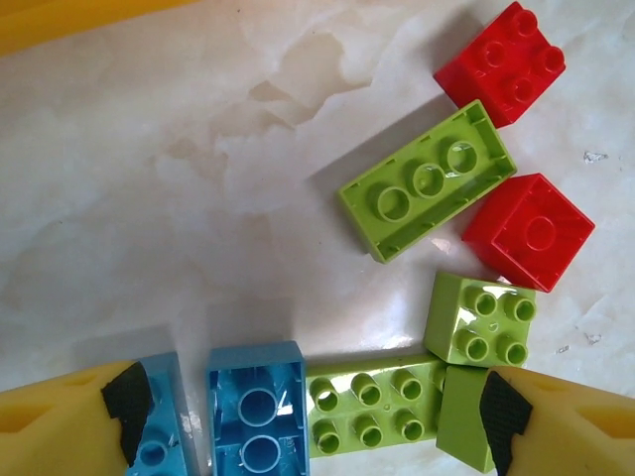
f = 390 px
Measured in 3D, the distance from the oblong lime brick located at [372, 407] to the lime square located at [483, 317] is 5.2cm.
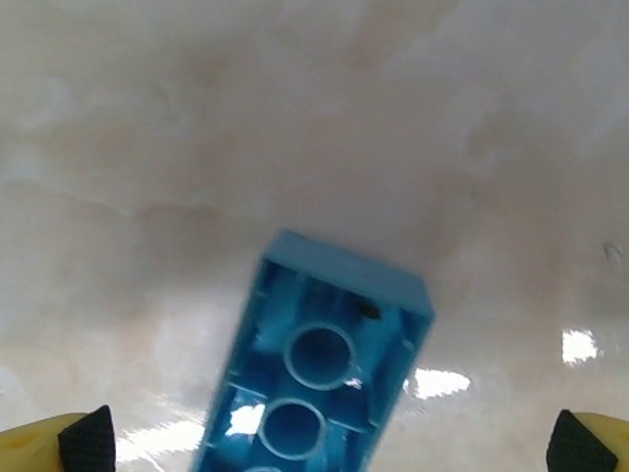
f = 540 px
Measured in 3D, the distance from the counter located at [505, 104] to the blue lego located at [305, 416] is 7.3cm.
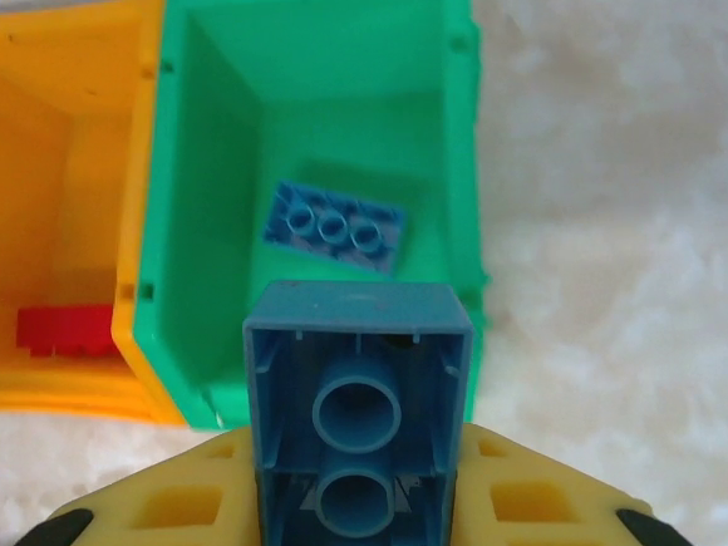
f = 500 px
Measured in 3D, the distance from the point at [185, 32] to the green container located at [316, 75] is 6.7cm.
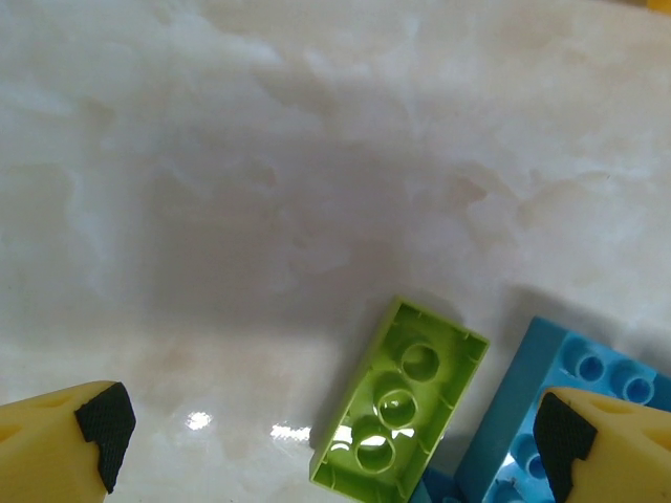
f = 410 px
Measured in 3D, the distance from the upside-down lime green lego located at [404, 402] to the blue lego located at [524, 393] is 3.8cm.
